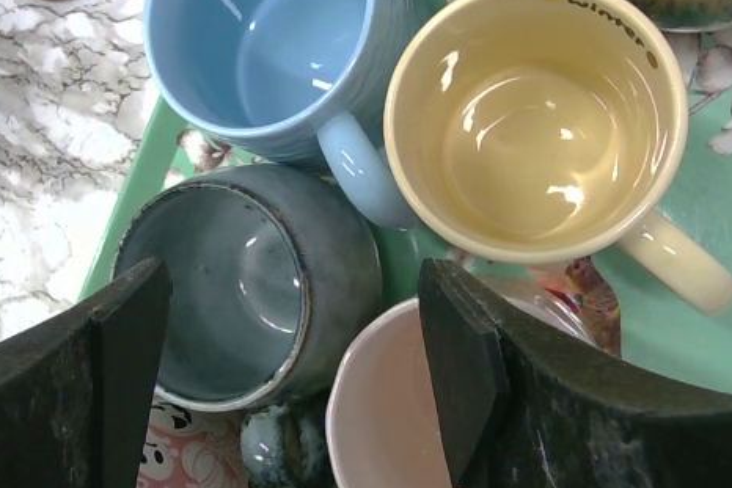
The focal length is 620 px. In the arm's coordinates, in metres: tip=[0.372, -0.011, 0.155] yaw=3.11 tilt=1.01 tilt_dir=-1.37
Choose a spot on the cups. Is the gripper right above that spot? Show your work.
Cups: at (264, 19)
Spot straight below the gripper: (407, 258)
Gap right in the picture ≈ -0.063 m
Gap up in the picture ≈ 0.113 m
Picture right, in the arm's axes = (cos(yaw), sin(yaw)) = (cos(3.11), sin(3.11)) = (-1.000, 0.032)
Picture up, in the arm's axes = (-sin(yaw), cos(yaw)) = (-0.032, -1.000)
Move = gap right × picture right + gap up × picture up = -0.063 × (-1.000, 0.032) + 0.113 × (-0.032, -1.000) = (0.059, -0.115) m
New position = tip + move = (0.372, -0.011) + (0.059, -0.115) = (0.431, -0.126) m
Distance to move = √(0.059² + (-0.115)²) = 0.129 m
Lined up (within 0.02 m)? 0.129 ≥ 0.02, so no
